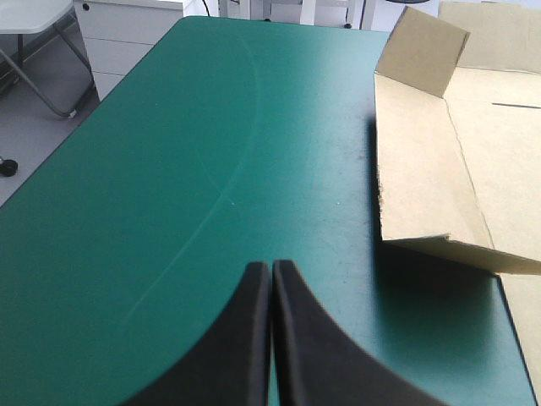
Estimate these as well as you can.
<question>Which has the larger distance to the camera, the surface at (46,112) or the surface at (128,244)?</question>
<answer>The surface at (46,112) is the more distant one.</answer>
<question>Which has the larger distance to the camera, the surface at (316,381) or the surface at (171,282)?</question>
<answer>The surface at (171,282) is the more distant one.</answer>
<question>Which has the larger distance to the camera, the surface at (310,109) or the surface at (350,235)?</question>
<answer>The surface at (310,109) is the more distant one.</answer>
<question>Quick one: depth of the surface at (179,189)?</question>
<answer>Maybe 37.0 centimetres.</answer>
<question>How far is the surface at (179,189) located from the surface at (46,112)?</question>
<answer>The distance is about 174.0 centimetres.</answer>
